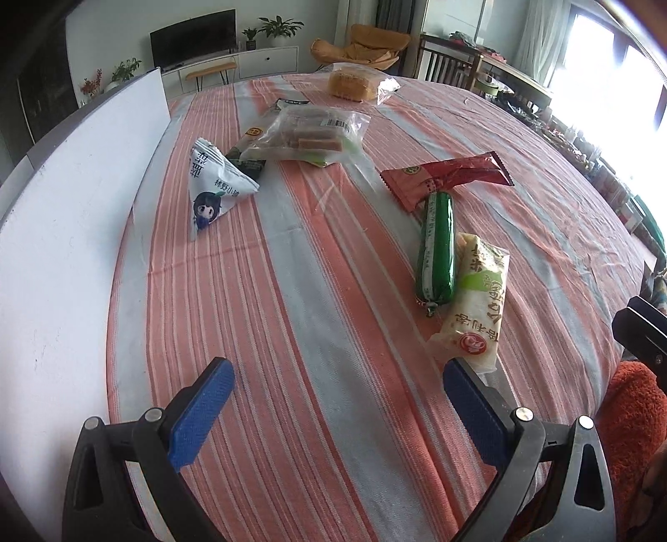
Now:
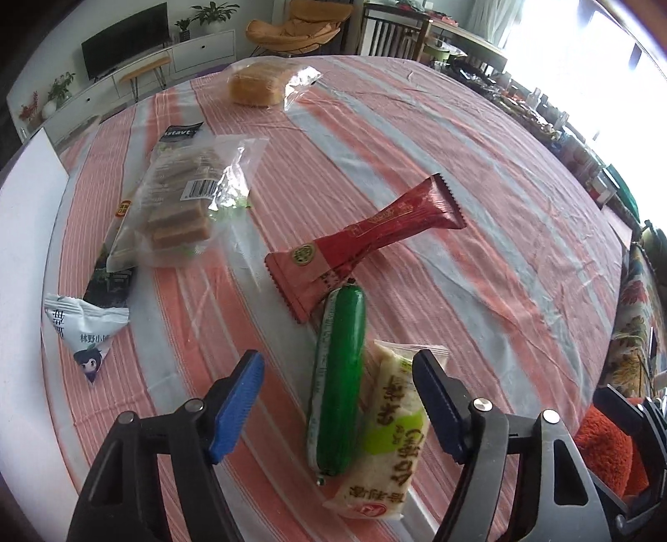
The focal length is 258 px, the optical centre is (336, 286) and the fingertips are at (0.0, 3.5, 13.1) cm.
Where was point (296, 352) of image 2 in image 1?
[405, 228]
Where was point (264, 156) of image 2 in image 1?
[367, 127]
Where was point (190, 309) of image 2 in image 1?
[317, 193]
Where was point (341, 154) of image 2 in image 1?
[422, 138]
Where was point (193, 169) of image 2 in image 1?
[323, 115]
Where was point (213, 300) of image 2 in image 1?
[337, 192]
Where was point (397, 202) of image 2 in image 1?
[469, 158]
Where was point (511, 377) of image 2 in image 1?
[556, 293]
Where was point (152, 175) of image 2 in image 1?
[288, 112]
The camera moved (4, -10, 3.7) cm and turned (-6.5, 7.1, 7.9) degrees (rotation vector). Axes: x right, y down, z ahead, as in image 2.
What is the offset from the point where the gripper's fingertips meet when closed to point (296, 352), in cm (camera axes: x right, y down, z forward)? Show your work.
Same point in image 1: (405, 228)
Lens distortion: small
Corrected for the turn = (405, 228) rotated by (6.5, -7.1, -7.9) degrees = (363, 191)
Parallax in y = 191 - 352 = -161 px
Pixels from centre = 191 - 286 = -95 px
Depth = (focal length * move down - pixels from centre * move ahead) / parallax = (258 * (-10) - (-95) * 3.7) / (-161) = (-2580 - (-351.5)) / (-161) = -2228.5 / (-161) = 13.8 cm
Right of the camera = (x - centre x) * depth / focal length = (296 - 336) * 13.8 / 258 = -2.1 cm
Down from the camera = (y - centre y) * depth / focal length = (352 - 286) * 13.8 / 258 = 3.5 cm
Offset = (right, down, depth) - fingertips = (-2.1, 3.5, 13.8) - (0.0, 3.5, 13.1) = (-2.1, 0.0, 0.7) cm
Would the fingertips close on that exact spot? maybe
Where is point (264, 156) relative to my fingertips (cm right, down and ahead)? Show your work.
Same point in image 1: (367, 127)
Lens distortion: too large to triangulate
Estimated depth ≈ 20.5 cm
Right of the camera ≈ -6.5 cm
Down from the camera ≈ -11.8 cm
Offset = (right, down, depth) - fingertips = (-6.5, -11.8, 20.5) - (0.0, 3.5, 13.1) = (-6.5, -15.3, 7.4) cm
Would the fingertips close on that exact spot? no
